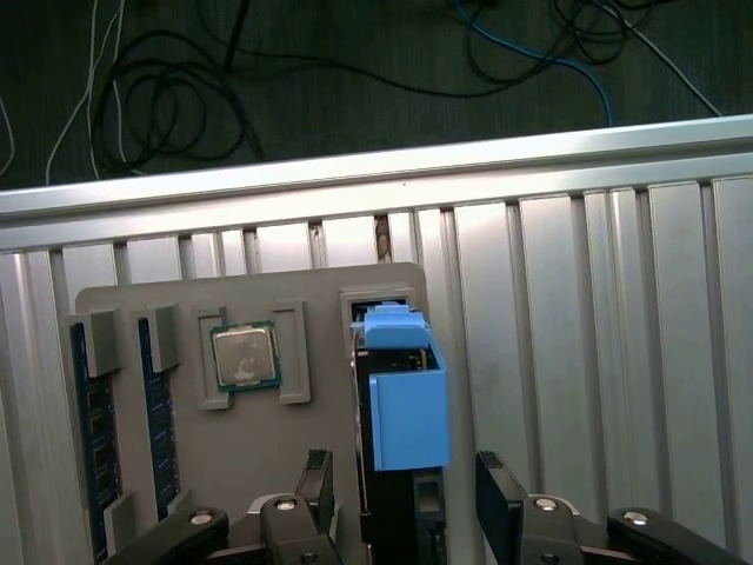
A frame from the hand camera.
Suppose a fan blew on the grey parts tray seen at (241, 441) from the side that faces the centre of the picture. Which way would it get pushed, left or right? Format: JSON

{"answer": "left"}

For the quickest grab of the processor chip seen at (244, 347), should the gripper parked at the right or left edge of the picture be used? Format: JSON

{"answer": "left"}

Measured horizontally, which side edge of the photo is a shorter distance from the processor chip seen at (244, 347): left or right? Format: JSON

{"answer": "left"}

